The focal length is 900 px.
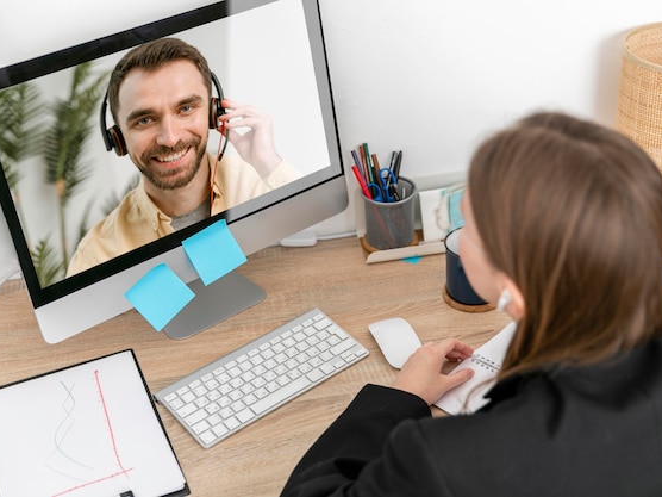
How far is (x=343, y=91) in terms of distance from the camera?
1.48m

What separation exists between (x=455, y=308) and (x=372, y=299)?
13cm

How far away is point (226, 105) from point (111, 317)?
14.0 inches

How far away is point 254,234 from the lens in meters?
1.40

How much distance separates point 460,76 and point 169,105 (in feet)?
1.69

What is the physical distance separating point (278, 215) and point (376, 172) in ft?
0.62

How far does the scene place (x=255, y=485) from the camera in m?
1.10

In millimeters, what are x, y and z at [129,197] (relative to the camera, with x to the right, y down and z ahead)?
(-285, -72, 1273)

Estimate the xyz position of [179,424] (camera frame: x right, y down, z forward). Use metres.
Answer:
(-0.20, 0.24, 1.21)

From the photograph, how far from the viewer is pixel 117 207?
127 centimetres

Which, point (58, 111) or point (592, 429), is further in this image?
point (58, 111)

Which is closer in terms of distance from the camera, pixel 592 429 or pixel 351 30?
pixel 592 429

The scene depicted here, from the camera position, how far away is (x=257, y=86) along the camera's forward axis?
4.35 feet

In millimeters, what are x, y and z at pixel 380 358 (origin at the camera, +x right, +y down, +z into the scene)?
(72, 159, 1302)

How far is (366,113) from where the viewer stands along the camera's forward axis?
1.50 m

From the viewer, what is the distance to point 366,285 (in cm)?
146

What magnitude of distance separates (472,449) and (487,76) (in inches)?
32.8

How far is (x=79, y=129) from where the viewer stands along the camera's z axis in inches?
47.5

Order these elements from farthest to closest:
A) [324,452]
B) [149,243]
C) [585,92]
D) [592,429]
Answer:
1. [585,92]
2. [149,243]
3. [324,452]
4. [592,429]

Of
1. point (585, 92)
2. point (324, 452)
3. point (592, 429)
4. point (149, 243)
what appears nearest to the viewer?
point (592, 429)

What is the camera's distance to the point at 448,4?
4.71ft

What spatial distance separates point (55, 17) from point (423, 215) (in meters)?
0.66
